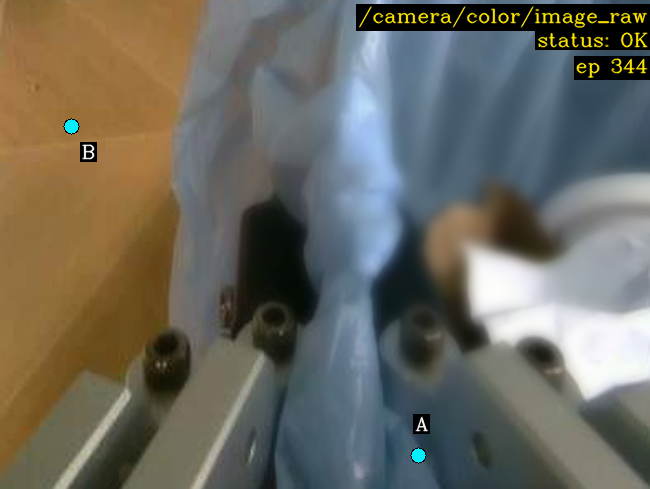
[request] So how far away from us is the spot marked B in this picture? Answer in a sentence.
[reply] The camera is separated from the spot marked B by 46.6 cm.
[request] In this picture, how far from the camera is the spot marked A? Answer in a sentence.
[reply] Looking through the camera, the spot marked A is about 9.6 cm away.
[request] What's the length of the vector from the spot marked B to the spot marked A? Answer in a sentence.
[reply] The actual distance between the spot marked B and the spot marked A is close to 45.8 cm.
